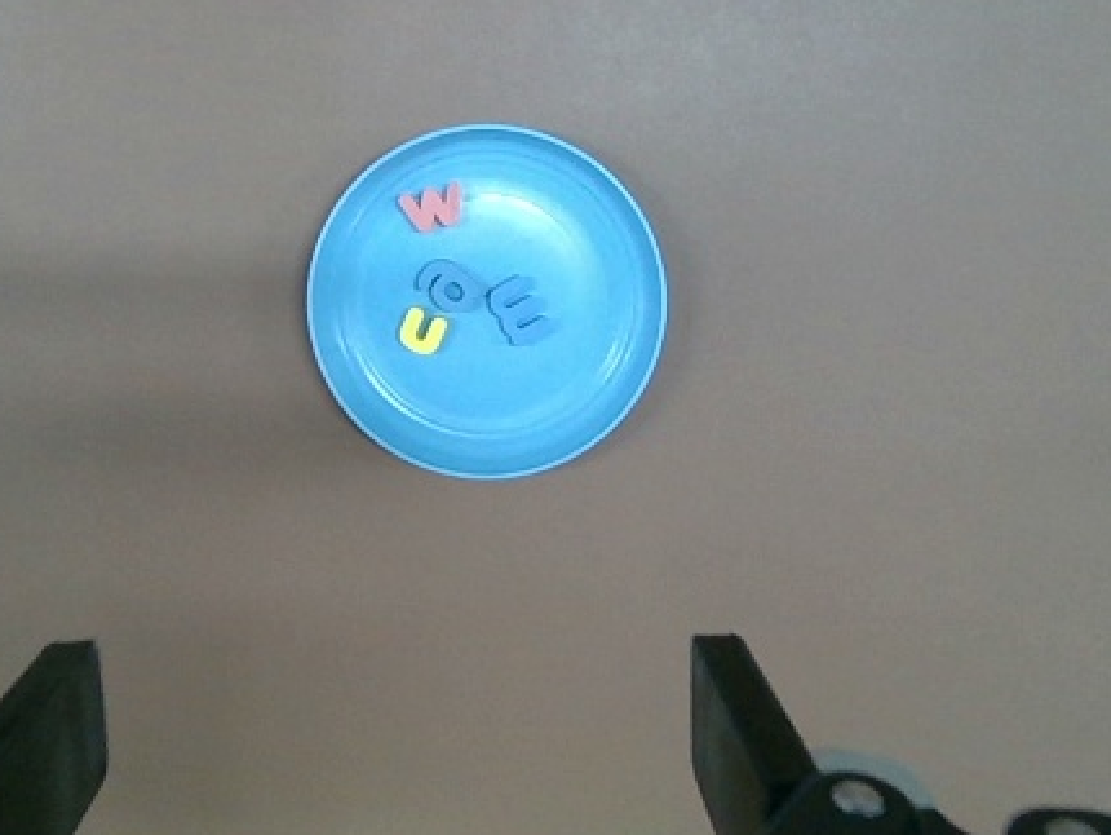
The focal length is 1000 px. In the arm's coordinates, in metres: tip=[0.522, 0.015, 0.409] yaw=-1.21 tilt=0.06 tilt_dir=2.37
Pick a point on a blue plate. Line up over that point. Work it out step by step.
Blue plate: pixel (487, 298)
Where the gripper would land: (480, 290)
Error right in the image ≈ 0.003 m
Error up in the image ≈ -0.004 m
Image right, in the arm's axes = (cos(yaw), sin(yaw)) = (cos(-1.21), sin(-1.21)) = (0.353, -0.936)
Image up, in the arm's axes = (-sin(yaw), cos(yaw)) = (0.936, 0.353)
Move = error right × image right + error up × image up = 0.003 × (0.353, -0.936) + (-0.004) × (0.936, 0.353) = (-0.003, -0.004) m
Target = tip + move = (0.522, 0.015) + (-0.003, -0.004) = (0.519, 0.011) m
Distance to move = √((-0.003)² + (-0.004)²) = 0.005 m
Lined up to begin with (within 0.02 m)? 0.005 < 0.02, so yes
